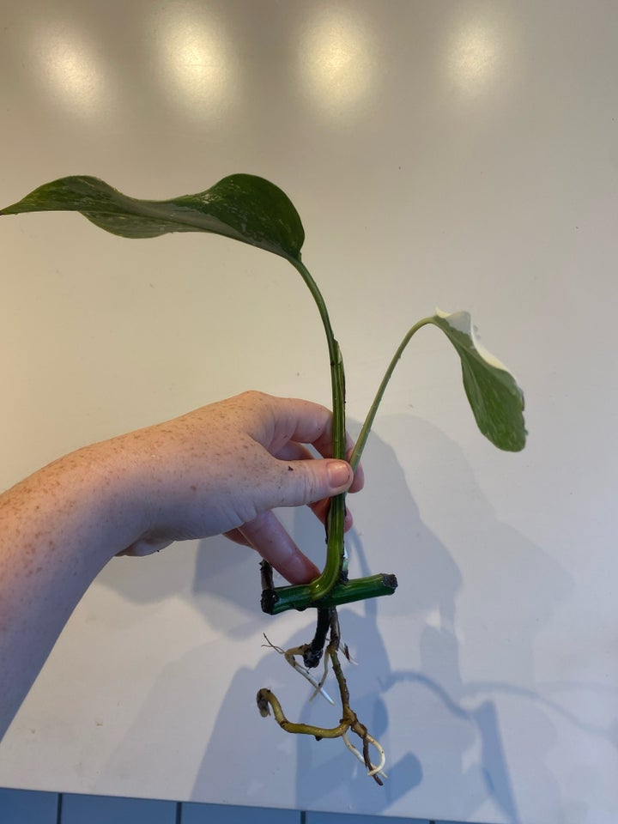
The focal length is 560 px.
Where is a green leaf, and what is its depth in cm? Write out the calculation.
Location: (487, 384)
Edges: (439, 309), (519, 448)
Apparent span = √((519 - 439)² + (448 - 309)²) = 160 px
Physical span ≈ 7.4 cm
Distance = focal length · physical span / apparent span = 560 · 7.4 / 160 = 25.9 cm
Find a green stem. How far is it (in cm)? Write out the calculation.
Location: (337, 448)
Edges: (299, 260), (332, 587)
Apparent span = √((332 - 299)² + (587 - 260)²) = 329 px
Physical span ≈ 17.9 cm
Distance = focal length · physical span / apparent span = 560 · 17.9 / 329 = 30.5 cm
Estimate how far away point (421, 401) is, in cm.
39.7
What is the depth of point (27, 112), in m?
0.42
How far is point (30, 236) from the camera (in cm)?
41.8
